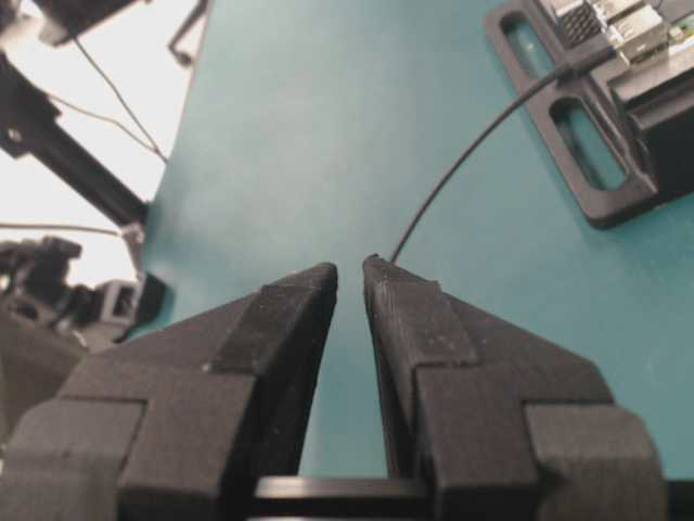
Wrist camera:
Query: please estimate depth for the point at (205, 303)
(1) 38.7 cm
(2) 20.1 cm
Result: 1
